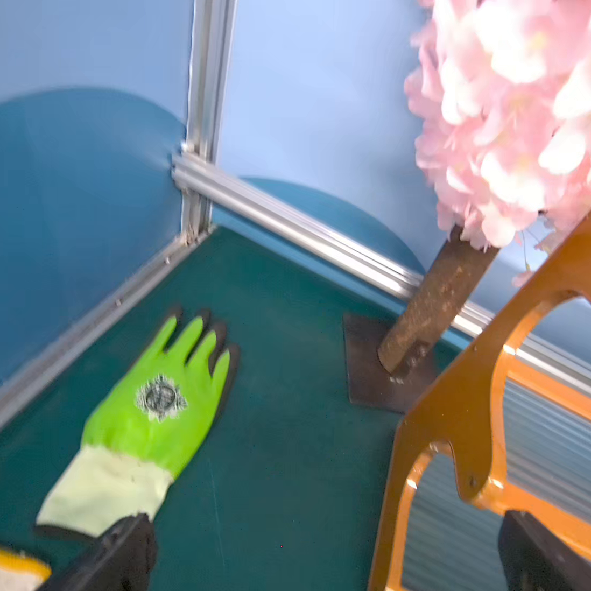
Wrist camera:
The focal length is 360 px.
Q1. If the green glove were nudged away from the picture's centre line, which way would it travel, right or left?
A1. Left

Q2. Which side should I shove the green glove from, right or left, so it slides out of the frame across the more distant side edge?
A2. Left

